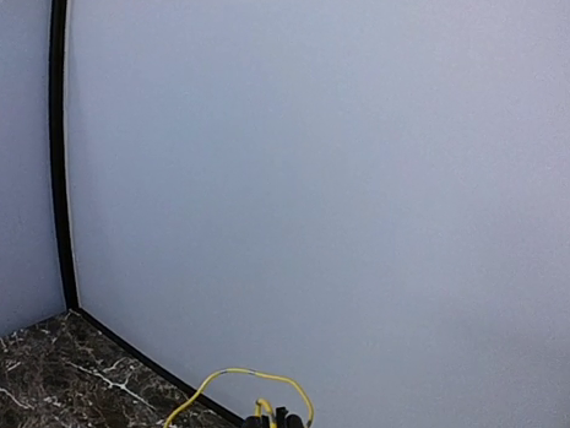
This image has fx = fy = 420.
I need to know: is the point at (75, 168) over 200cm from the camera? no
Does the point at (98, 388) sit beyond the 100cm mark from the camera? no
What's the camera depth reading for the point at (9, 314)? around 92.7cm
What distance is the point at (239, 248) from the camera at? around 68.8cm
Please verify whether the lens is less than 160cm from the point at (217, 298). yes
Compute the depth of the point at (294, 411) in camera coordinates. around 69.7cm
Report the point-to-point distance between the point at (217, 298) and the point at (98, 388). around 35.1cm
